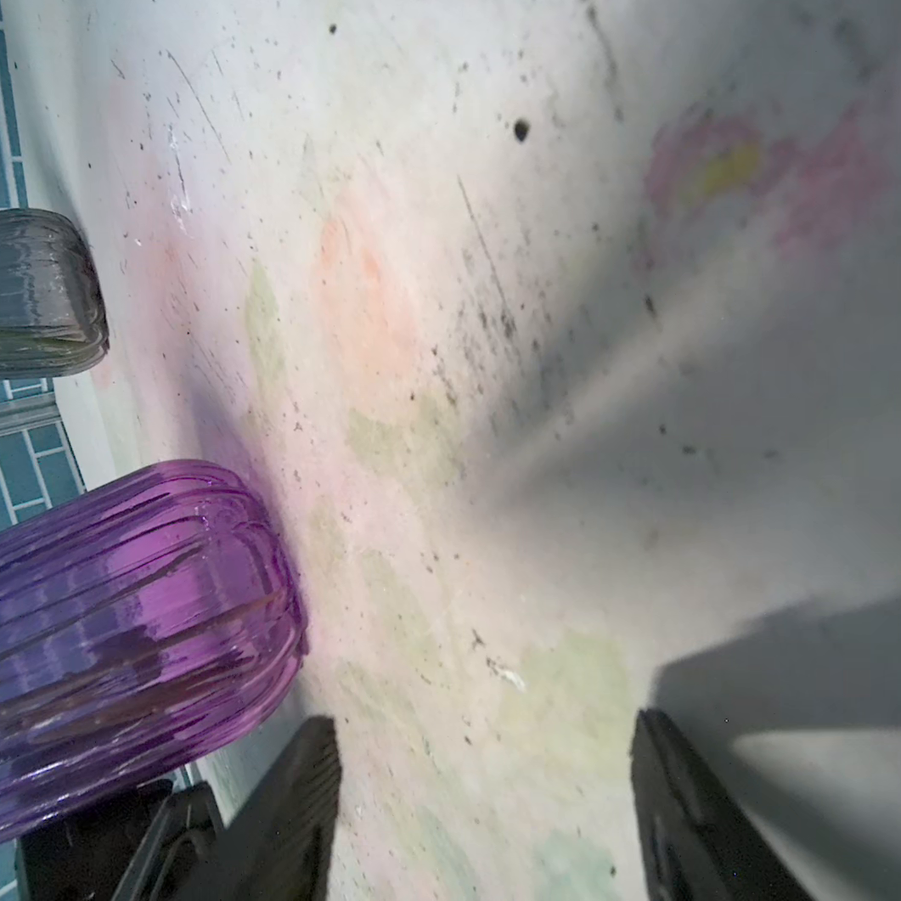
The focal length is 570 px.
In this wrist-cam shot, is the vase located at column 92, row 648 right of the fingers?

no

how far is the vase located at column 92, row 648 in front of gripper along the direction its pointing

approx. 0.074 metres

